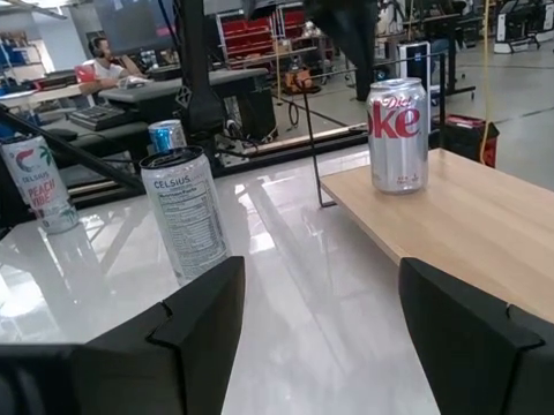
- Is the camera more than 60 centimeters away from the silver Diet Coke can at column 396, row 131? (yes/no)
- No.
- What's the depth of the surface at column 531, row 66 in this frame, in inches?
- 192.3 inches.
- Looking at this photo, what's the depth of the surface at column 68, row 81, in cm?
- 241.4 centimeters.
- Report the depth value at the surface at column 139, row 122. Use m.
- 1.133 meters.
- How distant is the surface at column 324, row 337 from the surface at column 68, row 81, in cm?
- 266.2 centimeters.
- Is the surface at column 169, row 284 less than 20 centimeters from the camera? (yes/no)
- No.
